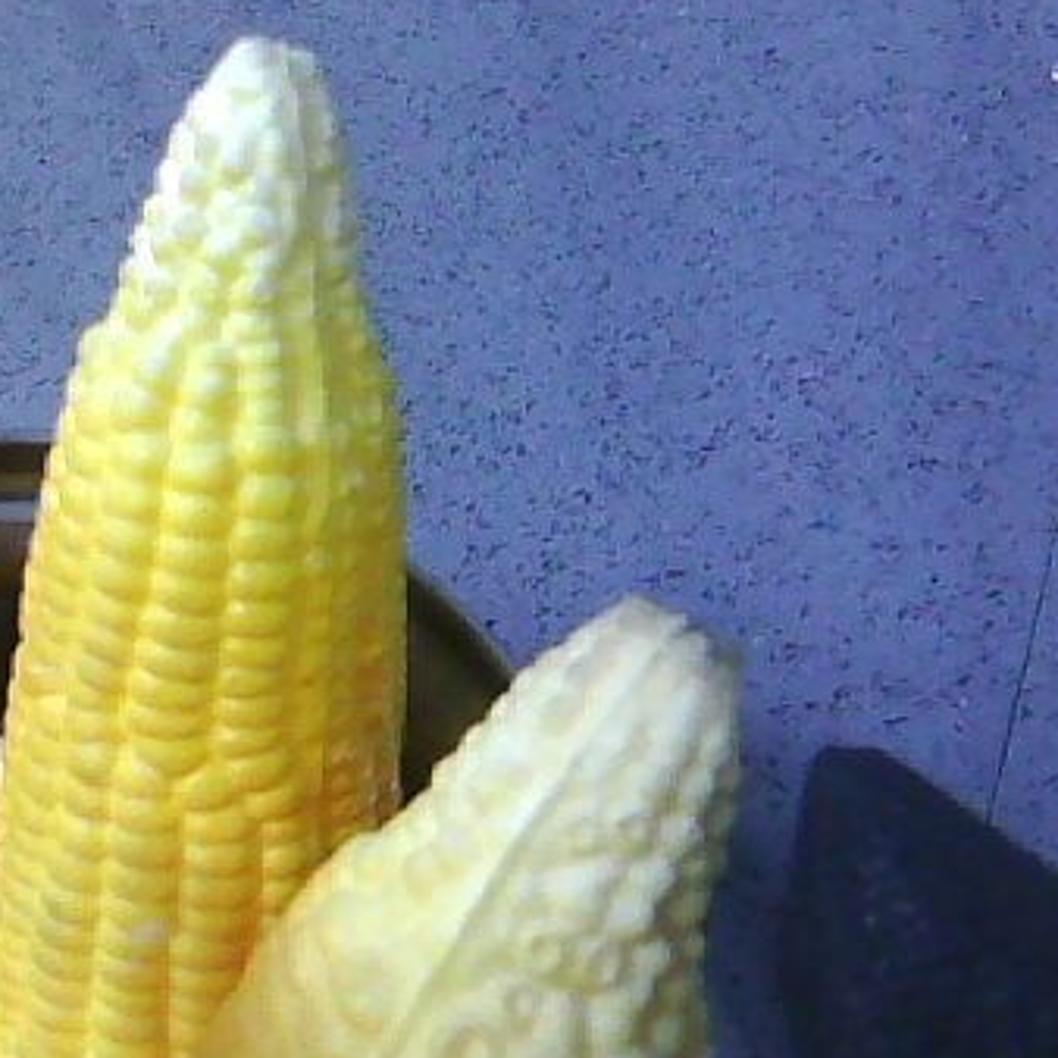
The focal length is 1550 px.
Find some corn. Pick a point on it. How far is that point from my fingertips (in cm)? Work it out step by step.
Where the fingertips would meet: at (331, 858), depth ≈ 12.0 cm
Corn: at (201, 721), depth ≈ 15.7 cm
Forward = object depth − fingertip depth = 15.7 − 12.0 = 3.7 cm
Right of the fingertips ≈ -1.3 cm
Down from the fingertips ≈ -0.5 cm
Straight-line distance = √(forward² + right² + down²) = √(3.7² + (-1.3)² + (-0.5)²) = 4.0 cm
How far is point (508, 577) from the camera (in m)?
0.360
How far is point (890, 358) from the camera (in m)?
0.367
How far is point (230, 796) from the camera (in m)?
0.160
